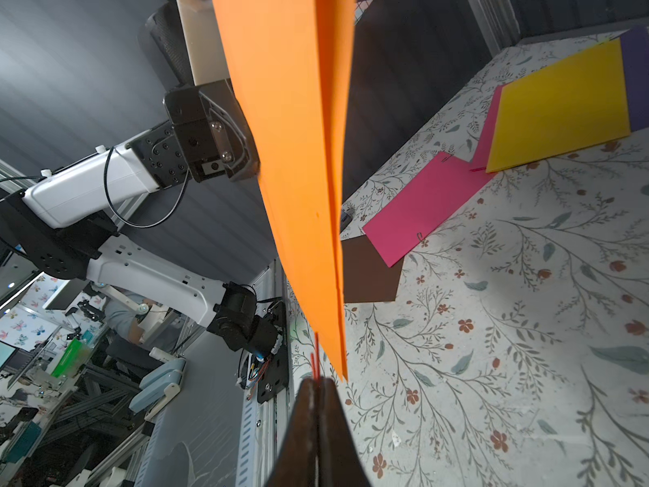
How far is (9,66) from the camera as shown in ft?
1.738

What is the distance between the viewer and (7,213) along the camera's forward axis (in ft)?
1.098

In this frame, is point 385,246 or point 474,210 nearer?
point 474,210

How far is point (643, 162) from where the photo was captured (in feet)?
0.931

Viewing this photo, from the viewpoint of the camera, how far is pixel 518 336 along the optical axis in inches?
10.70

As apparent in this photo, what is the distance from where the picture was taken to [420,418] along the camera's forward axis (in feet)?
0.953

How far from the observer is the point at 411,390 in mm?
313

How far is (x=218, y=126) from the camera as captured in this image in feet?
0.679

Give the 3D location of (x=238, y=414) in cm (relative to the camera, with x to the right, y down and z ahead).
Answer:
(-15.8, 29.2, 50.3)

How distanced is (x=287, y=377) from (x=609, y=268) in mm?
434

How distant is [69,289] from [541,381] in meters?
1.181

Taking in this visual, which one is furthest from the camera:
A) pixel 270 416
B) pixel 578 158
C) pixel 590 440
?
pixel 270 416

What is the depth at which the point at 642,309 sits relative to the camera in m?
0.223

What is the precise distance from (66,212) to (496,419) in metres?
0.529

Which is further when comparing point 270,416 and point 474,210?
point 270,416

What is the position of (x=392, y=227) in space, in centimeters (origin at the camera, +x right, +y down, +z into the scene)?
(12.7, -2.8, 51.1)

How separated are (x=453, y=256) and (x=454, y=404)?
0.577 ft
